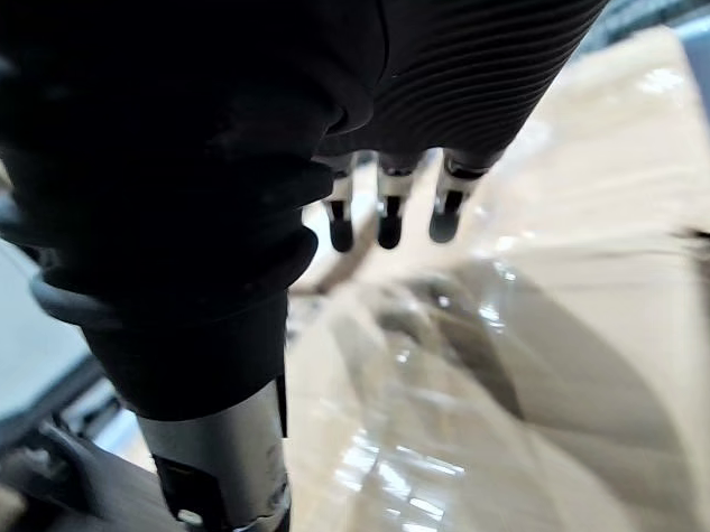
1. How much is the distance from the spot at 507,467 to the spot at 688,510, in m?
around 0.042 m
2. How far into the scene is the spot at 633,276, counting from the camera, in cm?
around 12.5 cm
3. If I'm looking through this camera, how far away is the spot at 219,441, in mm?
around 66 mm
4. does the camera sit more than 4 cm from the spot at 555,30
yes
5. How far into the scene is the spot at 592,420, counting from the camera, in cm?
around 10.0 cm
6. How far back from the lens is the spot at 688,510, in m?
around 0.077 m
